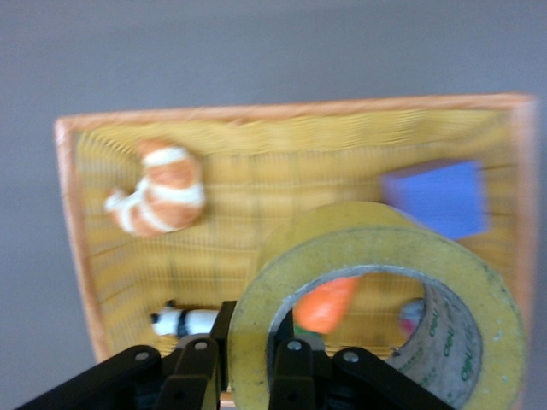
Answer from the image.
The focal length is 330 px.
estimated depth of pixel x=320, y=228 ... 0.127 meters
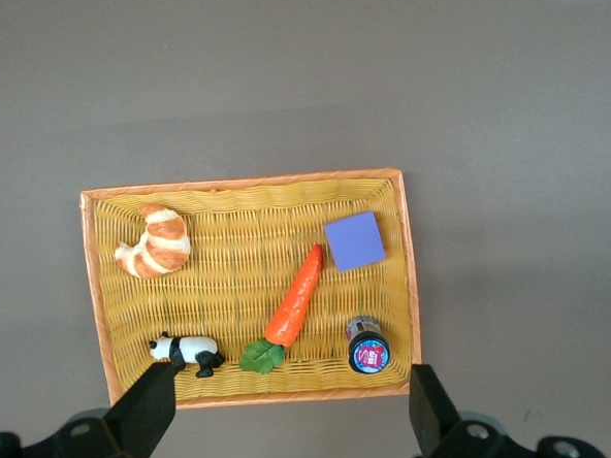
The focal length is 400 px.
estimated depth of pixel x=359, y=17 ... 0.537 meters
